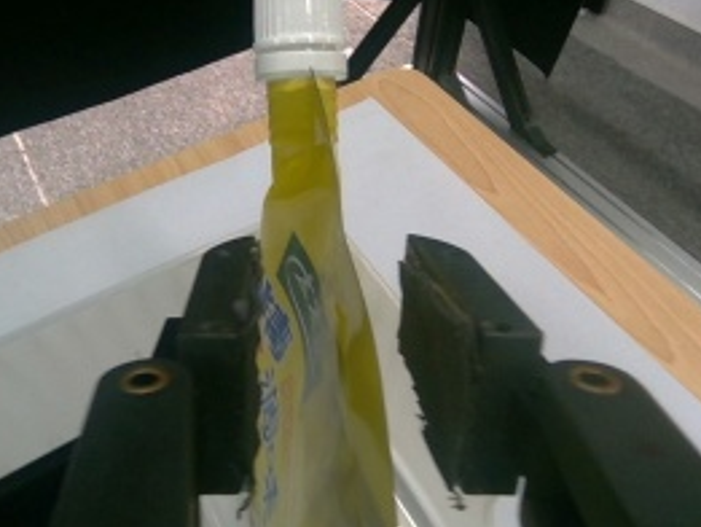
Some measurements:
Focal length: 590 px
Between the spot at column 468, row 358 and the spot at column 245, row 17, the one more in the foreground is the spot at column 468, row 358.
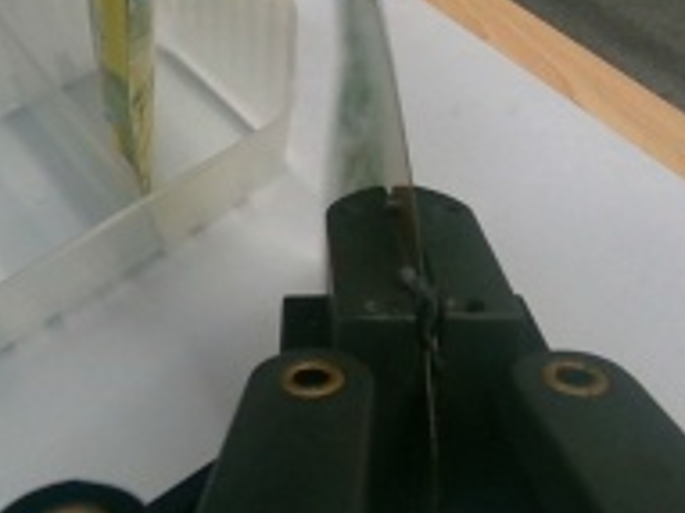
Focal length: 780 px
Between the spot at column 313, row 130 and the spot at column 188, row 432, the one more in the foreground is the spot at column 188, row 432.
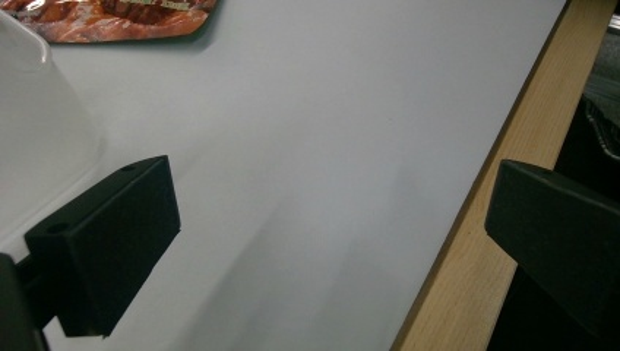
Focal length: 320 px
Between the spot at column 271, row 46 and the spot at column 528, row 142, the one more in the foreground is the spot at column 528, row 142.
